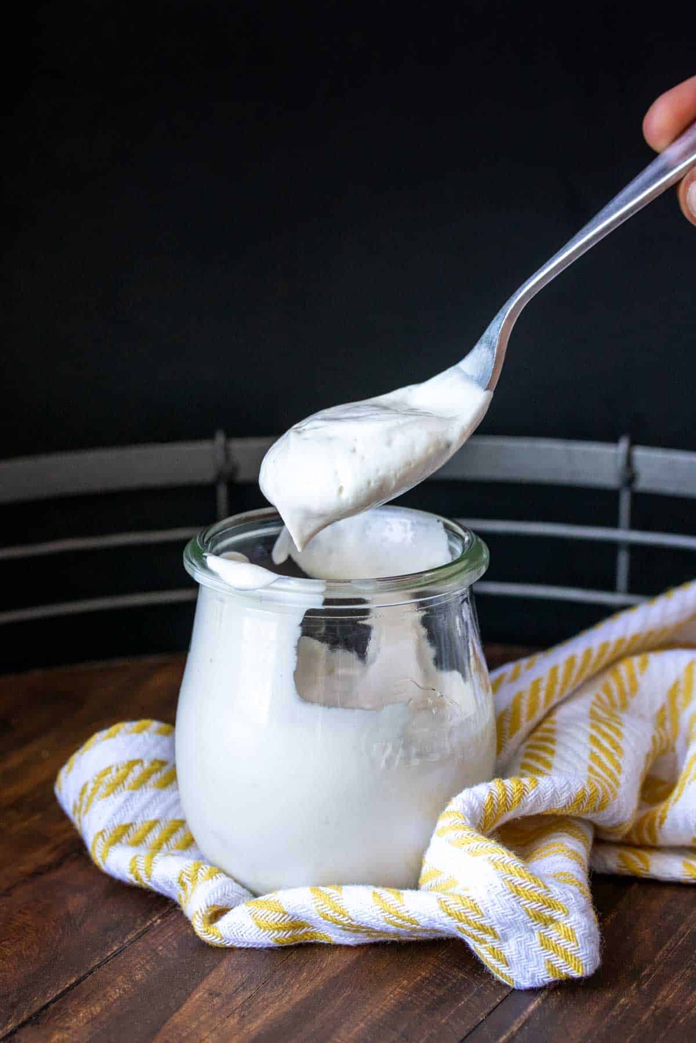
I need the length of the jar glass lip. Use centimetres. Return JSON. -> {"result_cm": 6.7}
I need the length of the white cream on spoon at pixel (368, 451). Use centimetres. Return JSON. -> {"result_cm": 5.4}
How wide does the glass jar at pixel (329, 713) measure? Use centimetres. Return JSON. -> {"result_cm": 7.1}
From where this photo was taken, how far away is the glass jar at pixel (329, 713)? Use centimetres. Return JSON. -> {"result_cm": 36.7}
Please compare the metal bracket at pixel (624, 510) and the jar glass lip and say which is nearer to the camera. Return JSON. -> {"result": "jar glass lip"}
